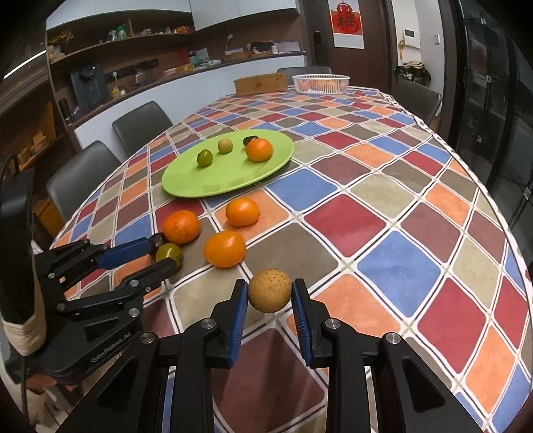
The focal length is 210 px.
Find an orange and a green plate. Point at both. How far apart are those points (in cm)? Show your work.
Orange: at (225, 248), depth: about 17.0 cm
Green plate: at (230, 172), depth: about 29.9 cm
Gap in the image plane: about 10.6 cm
Depth gap = 29.9 - 17.0 = 12.9 cm
Distance = sqrt(gap in the image plane^2 + depth gap^2) = sqrt(10.6^2 + 12.9^2) = 16.7 cm
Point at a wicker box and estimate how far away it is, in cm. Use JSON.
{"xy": [267, 83], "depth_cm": 80.6}
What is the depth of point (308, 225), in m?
0.21
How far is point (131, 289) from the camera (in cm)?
11.5
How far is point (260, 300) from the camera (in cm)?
11.1
